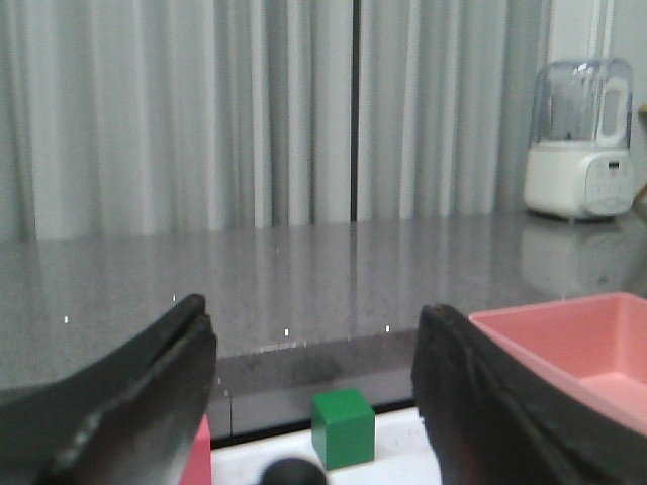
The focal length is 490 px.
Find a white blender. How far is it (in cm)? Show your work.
Pixel: (580, 169)
Endpoints: (578, 61), (578, 218)
Size in the image = 218 - 61 = 157 px
Actual size: about 38.6 cm
Distance from the camera = focal length * actual size / size in the image = 490 * 38.6 / 157 = 120.5 cm
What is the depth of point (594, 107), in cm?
118.5
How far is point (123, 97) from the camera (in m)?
1.020
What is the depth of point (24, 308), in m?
0.605
